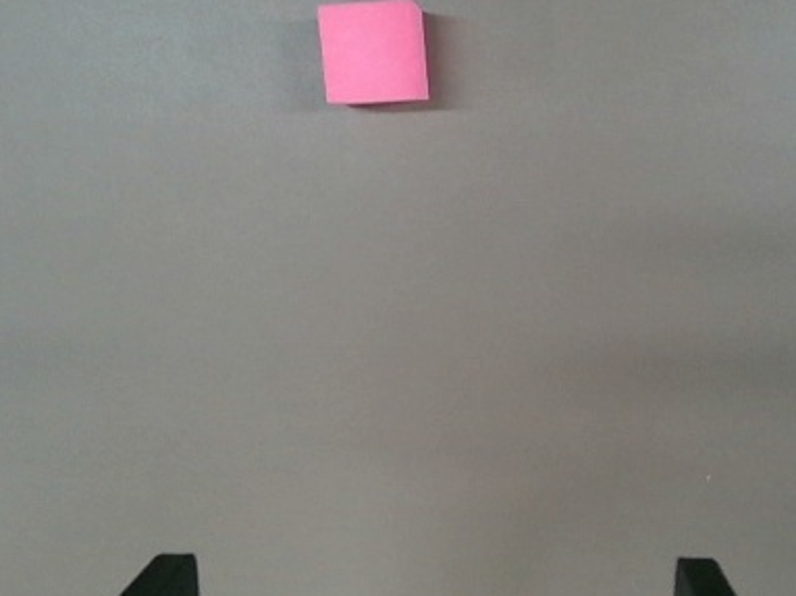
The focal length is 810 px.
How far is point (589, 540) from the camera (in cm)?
63.4
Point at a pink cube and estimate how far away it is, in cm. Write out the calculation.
Position in the image: (370, 40)
Endpoints: (323, 56), (424, 48)
Size in pixels = √((424 − 323)² + (56 − 48)²) = 101 px
True size ≈ 6.4 cm
Depth = focal length × true size / size in pixels = 810 × 6.4 / 101 = 51.3 cm
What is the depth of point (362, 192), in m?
0.578
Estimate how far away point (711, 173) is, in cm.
57.0
